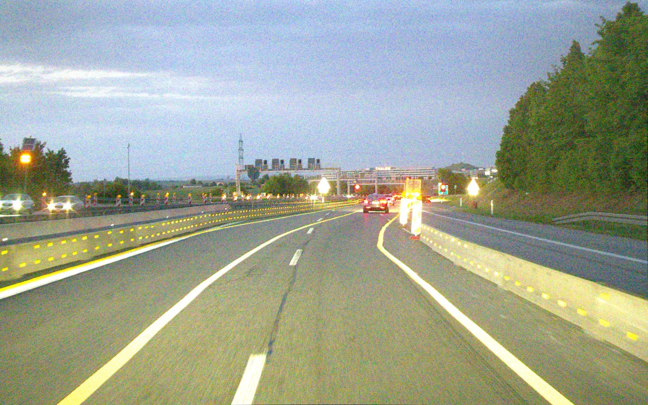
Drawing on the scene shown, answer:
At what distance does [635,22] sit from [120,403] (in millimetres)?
60606

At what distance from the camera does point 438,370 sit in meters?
9.90

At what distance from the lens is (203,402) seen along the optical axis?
838 cm

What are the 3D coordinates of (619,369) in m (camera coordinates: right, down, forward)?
(2.58, 1.47, 10.00)

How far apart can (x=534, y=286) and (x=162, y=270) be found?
7.90 meters

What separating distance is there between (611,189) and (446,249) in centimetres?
4012

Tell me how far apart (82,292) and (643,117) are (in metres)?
52.0

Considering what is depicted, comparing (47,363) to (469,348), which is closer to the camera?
(47,363)

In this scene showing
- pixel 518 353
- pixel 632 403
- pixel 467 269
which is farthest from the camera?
pixel 467 269

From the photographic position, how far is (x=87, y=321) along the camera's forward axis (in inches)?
517

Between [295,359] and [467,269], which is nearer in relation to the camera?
[295,359]

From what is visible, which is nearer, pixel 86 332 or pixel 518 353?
pixel 518 353

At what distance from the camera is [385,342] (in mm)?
11667

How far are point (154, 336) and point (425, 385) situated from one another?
372 centimetres

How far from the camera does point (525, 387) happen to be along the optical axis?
29.9 feet

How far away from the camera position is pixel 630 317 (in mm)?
11001

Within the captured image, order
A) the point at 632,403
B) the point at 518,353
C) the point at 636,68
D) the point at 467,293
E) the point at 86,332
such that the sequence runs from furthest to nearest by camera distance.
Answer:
the point at 636,68 > the point at 467,293 > the point at 86,332 > the point at 518,353 > the point at 632,403

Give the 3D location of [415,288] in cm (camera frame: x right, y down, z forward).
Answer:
(148, 140, 1815)

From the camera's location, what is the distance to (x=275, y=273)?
2100 centimetres

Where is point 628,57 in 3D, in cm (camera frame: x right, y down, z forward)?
(1680, -768, 6329)

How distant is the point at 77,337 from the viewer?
11.8 m

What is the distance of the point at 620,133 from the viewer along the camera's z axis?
2557 inches

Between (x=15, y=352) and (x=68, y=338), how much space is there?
1.01 metres
